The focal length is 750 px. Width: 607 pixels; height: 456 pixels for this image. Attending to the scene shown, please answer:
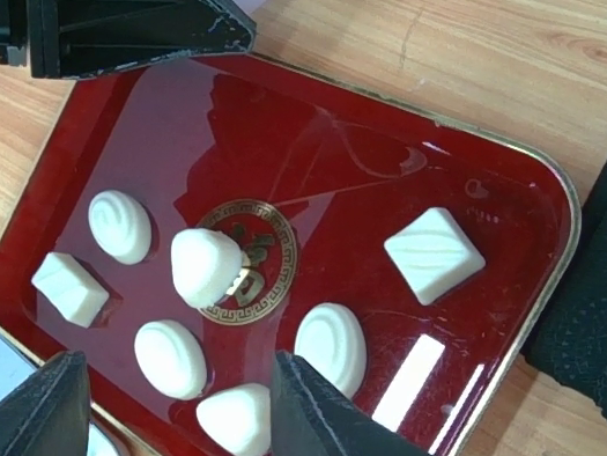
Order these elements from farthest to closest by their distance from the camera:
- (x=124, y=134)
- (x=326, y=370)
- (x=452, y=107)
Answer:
(x=124, y=134), (x=452, y=107), (x=326, y=370)

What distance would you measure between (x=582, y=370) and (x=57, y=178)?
25.2 cm

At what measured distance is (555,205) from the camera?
270 millimetres

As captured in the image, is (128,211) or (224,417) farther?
(128,211)

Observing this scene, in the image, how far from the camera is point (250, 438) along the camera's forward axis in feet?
0.933

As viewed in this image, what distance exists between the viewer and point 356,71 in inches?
12.79

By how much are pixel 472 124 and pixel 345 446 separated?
22.3 cm

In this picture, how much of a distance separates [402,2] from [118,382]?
8.03 inches

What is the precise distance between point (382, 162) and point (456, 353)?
80 millimetres

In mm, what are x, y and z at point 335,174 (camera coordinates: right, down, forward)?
(12, -21, 314)

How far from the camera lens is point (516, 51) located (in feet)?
0.984

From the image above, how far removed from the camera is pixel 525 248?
27.6cm

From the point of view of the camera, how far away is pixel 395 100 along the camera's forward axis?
314 millimetres

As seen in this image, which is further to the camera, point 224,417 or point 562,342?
point 224,417

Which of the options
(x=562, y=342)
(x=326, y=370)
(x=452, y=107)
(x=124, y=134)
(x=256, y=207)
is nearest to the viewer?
(x=562, y=342)

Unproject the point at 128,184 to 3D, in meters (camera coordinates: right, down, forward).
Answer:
(-0.085, -0.021, 0.355)

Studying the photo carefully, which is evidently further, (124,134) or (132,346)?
(124,134)

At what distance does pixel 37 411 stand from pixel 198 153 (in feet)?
0.815

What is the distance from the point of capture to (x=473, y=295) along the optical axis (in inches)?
11.00

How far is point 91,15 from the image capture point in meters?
0.266

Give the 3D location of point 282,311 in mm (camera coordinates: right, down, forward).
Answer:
(-9, 35, 308)

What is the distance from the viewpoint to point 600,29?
290 mm

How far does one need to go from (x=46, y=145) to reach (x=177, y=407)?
0.488 ft
